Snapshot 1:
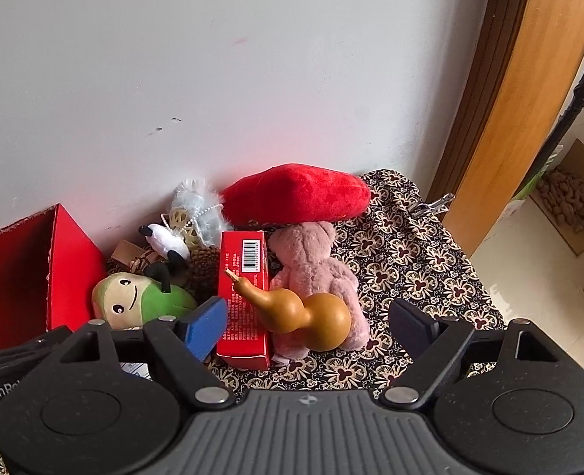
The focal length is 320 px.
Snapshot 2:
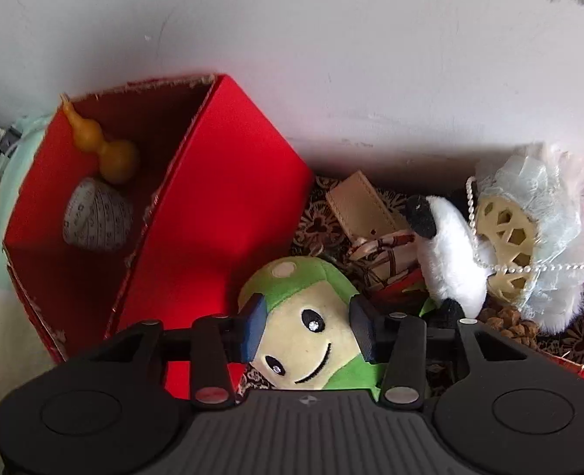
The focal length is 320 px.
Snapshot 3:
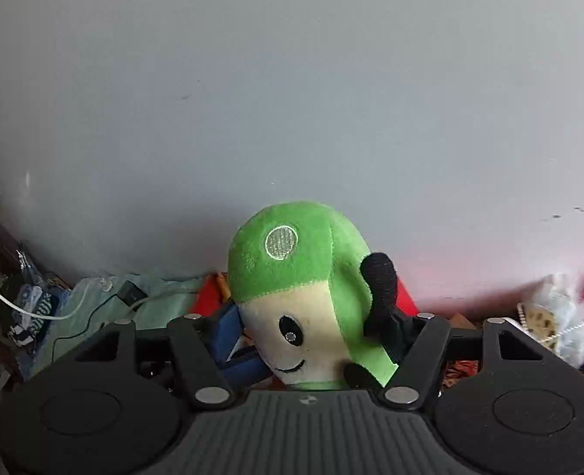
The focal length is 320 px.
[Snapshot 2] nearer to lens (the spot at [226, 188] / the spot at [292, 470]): the spot at [292, 470]
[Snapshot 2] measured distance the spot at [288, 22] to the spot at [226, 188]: 11 cm
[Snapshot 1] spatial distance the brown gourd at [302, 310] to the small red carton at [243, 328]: 6 cm
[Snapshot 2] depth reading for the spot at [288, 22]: 15 cm
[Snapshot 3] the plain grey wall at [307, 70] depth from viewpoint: 19 cm
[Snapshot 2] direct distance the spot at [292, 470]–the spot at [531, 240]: 17 cm
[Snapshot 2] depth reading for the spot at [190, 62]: 21 cm
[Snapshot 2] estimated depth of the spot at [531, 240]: 14 cm
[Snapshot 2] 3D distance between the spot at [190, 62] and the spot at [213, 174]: 10 cm
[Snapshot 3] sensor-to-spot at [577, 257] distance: 22 cm
